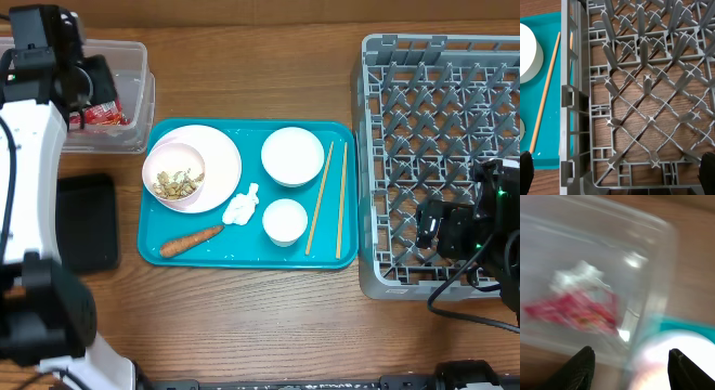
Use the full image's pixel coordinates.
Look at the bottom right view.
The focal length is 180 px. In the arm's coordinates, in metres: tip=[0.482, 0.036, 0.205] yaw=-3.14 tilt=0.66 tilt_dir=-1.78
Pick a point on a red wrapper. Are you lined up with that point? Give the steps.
Red wrapper: at (575, 311)
Spot straight below the gripper: (611, 335)
Offset right in the picture ~ -0.060 m
Offset up in the picture ~ 0.038 m
Picture right, in the arm's axes = (cos(yaw), sin(yaw)) = (cos(-3.14), sin(-3.14)) = (-1.000, -0.002)
Picture up, in the arm's axes = (-sin(yaw), cos(yaw)) = (0.002, -1.000)
Move = offset right * picture right + offset up * picture up = -0.060 * (-1.000, -0.002) + 0.038 * (0.002, -1.000) = (0.060, -0.038) m
Goal = tip + move = (0.482, 0.036) + (0.060, -0.038) = (0.542, -0.002) m
Length of the move = sqrt(0.060**2 + (-0.038)**2) = 0.071 m
Lined up (within 0.02 m)? 0.071 >= 0.02, so no
